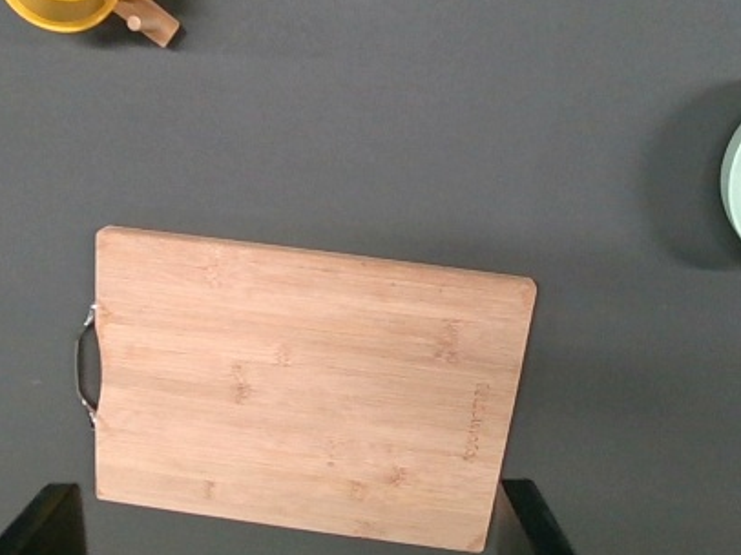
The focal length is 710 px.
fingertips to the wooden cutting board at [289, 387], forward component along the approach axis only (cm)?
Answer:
39 centimetres
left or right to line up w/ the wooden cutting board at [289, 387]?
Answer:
left
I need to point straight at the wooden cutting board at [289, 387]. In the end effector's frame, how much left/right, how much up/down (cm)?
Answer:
left by 3 centimetres; down by 7 centimetres
